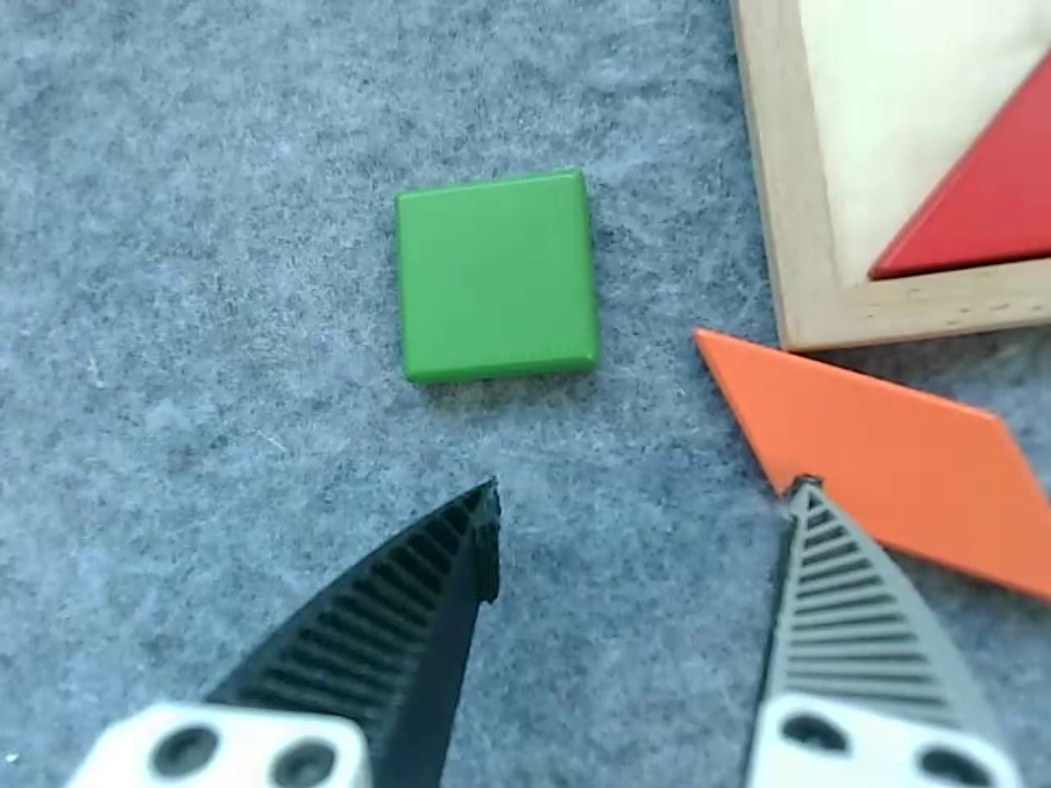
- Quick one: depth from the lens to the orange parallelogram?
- 11.7 centimetres
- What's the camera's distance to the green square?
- 12.9 centimetres
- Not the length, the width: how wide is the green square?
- 3.4 centimetres
